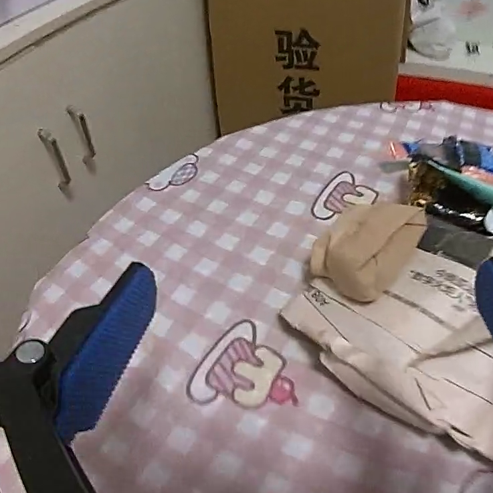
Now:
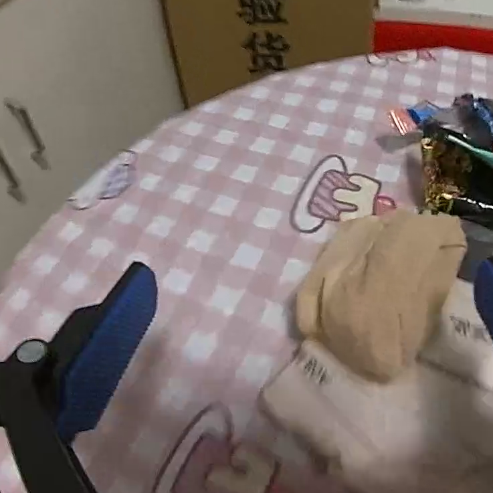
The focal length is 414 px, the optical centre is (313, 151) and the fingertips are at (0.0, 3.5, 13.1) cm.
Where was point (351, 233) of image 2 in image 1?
[351, 213]
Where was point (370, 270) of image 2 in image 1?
[360, 233]
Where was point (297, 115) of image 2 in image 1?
[322, 142]
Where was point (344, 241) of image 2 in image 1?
[346, 220]
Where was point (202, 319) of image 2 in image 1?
[243, 266]
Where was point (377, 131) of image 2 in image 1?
[380, 158]
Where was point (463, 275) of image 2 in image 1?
[422, 245]
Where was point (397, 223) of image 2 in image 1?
[381, 206]
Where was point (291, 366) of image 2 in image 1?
[302, 295]
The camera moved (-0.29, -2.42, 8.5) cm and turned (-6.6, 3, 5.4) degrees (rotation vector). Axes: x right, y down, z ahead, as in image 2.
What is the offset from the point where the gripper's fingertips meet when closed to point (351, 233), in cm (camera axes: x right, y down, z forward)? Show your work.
In image 1: (351, 213)
Lens distortion: small
With the camera's turn undone = (351, 213) rotated by (6.6, -3, -5.4) degrees = (332, 162)
Disparity in y = 162 - 233 = -71 px
Pixels from centre = 162 - 151 = 11 px
Depth = (focal length * move down - pixels from centre * move ahead) / disparity = (414 * (-2.42) - 11 * 8.5) / (-71) = (-1001.88 - 93.5) / (-71) = -1095.38 / (-71) = 15.4 cm
Right of the camera = (x - centre x) * depth / focal length = (351 - 313) * 15.4 / 414 = 1.4 cm
Down from the camera = (y - centre y) * depth / focal length = (233 - 151) * 15.4 / 414 = 3.1 cm
Offset = (right, down, depth) - fingertips = (1.4, 3.1, 15.4) - (0.0, 3.5, 13.1) = (1.4, -0.4, 2.3) cm
Would closing now pinch that exact spot? no
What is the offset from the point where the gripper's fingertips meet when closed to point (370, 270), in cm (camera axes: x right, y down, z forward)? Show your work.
In image 1: (360, 233)
Lens distortion: small
With the camera's turn undone = (360, 233) rotated by (6.6, -3, -5.4) degrees = (343, 180)
Disparity in y = 180 - 270 = -90 px
Pixels from centre = 180 - 151 = 29 px
Depth = (focal length * move down - pixels from centre * move ahead) / disparity = (414 * (-2.42) - 29 * 8.5) / (-90) = (-1001.88 - 246.5) / (-90) = -1248.38 / (-90) = 13.9 cm
Right of the camera = (x - centre x) * depth / focal length = (370 - 313) * 13.9 / 414 = 1.9 cm
Down from the camera = (y - centre y) * depth / focal length = (270 - 151) * 13.9 / 414 = 4.0 cm
Offset = (right, down, depth) - fingertips = (1.9, 4.0, 13.9) - (0.0, 3.5, 13.1) = (1.9, 0.5, 0.8) cm
Would closing now pinch that exact spot? maybe
